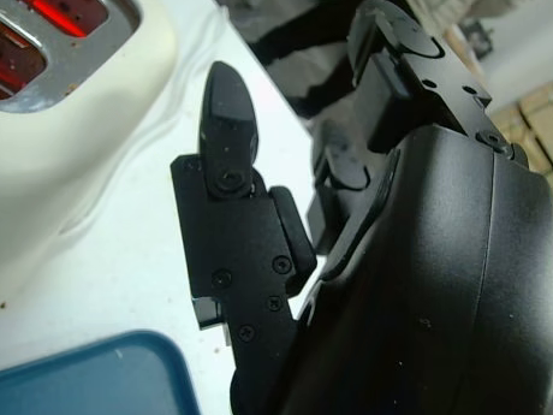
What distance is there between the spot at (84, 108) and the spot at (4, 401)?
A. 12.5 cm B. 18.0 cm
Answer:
B
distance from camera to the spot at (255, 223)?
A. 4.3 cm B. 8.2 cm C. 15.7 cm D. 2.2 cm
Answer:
B
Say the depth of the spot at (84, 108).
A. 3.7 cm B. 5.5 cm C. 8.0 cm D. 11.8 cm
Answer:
D
